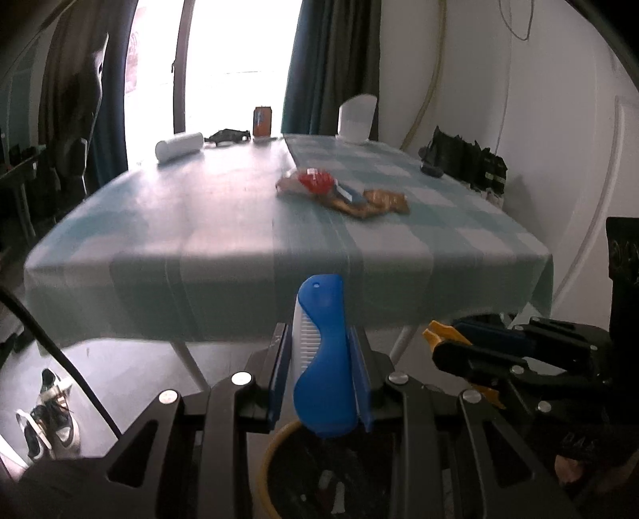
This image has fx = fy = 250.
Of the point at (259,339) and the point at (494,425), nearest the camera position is the point at (494,425).
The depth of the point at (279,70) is 1268mm.
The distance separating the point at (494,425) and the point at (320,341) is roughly 80mm.
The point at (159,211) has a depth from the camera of 234mm.
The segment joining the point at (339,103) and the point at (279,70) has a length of 547mm.
